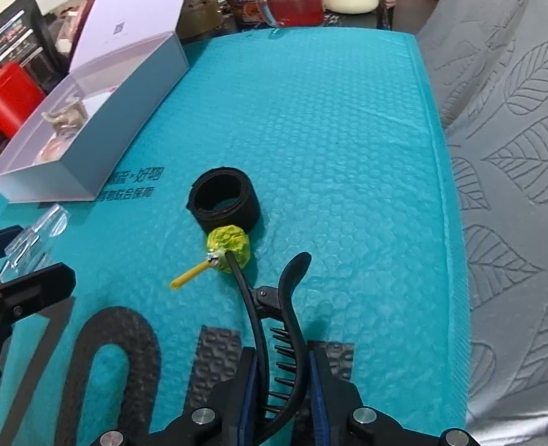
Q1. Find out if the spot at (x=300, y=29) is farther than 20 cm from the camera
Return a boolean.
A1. True

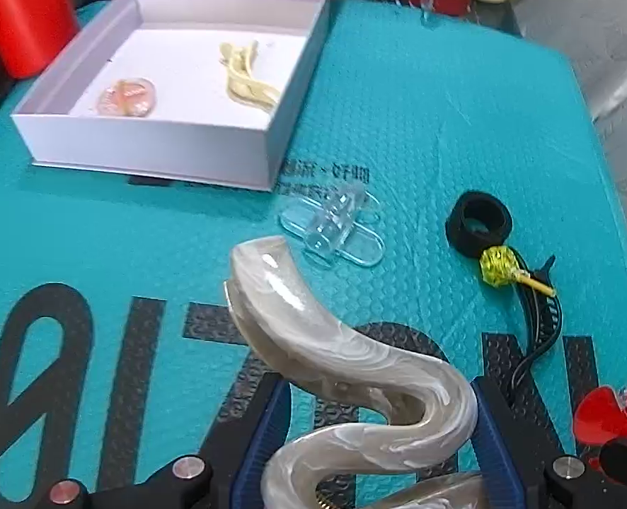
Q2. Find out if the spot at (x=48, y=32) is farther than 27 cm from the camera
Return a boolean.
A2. True

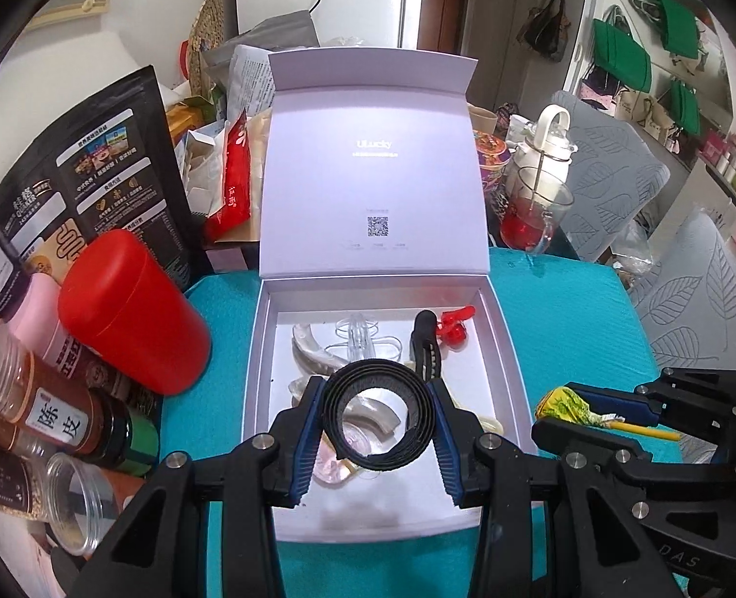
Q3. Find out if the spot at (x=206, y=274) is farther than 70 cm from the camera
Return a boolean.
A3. False

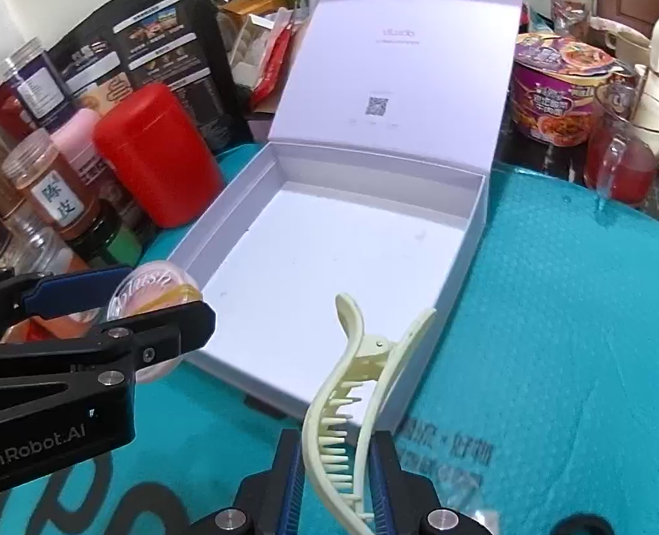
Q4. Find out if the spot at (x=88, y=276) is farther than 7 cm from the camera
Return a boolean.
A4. True

